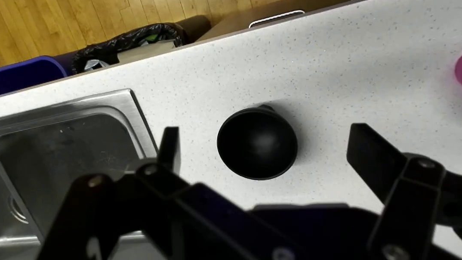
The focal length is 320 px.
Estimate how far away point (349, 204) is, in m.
0.546
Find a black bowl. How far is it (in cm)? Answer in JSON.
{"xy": [256, 143], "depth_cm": 53.3}
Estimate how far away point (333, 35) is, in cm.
46.2
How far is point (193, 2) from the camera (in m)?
1.381
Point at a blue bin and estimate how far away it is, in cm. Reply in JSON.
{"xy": [23, 75], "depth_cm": 113.4}
